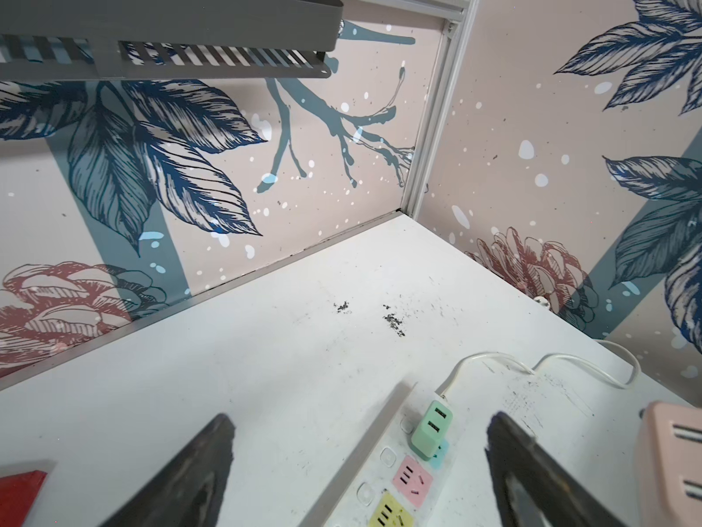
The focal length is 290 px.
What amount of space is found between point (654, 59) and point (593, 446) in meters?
0.501

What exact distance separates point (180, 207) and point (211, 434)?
433mm

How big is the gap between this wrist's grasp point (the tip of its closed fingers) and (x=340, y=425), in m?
0.316

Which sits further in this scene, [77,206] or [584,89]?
[584,89]

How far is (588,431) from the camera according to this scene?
1.341ft

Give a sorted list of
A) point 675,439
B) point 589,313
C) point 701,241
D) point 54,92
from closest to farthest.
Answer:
point 675,439
point 54,92
point 701,241
point 589,313

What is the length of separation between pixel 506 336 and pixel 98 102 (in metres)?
0.646

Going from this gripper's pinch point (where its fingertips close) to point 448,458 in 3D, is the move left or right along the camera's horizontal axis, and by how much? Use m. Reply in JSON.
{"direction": "right", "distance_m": 0.109}

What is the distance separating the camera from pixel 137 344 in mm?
422

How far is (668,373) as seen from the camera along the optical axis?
51.7cm

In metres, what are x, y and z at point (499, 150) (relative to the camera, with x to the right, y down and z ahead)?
(0.308, -0.218, 0.598)

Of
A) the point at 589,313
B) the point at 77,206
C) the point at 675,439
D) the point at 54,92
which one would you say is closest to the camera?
the point at 675,439

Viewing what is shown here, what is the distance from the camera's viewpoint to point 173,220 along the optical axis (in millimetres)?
445

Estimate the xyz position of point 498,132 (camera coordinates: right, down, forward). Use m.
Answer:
(0.300, -0.248, 0.588)

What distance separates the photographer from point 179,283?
1.633 feet

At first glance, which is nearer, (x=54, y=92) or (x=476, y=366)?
(x=54, y=92)

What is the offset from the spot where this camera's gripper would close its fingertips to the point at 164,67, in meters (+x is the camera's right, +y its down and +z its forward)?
(-0.140, -0.185, 0.125)

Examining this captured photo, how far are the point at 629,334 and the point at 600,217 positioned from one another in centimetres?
21.9

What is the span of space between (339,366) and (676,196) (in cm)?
55.2

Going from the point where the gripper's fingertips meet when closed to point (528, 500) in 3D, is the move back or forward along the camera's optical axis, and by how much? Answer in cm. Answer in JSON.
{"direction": "back", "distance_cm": 2.0}

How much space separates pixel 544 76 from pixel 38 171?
72.3 centimetres

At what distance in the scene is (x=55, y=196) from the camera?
1.128 feet

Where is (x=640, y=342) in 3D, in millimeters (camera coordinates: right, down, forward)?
(534, 135, 531)

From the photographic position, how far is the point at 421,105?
66.1cm

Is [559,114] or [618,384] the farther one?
[559,114]

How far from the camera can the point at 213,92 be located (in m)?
0.394

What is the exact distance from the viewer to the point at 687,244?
1.422 feet
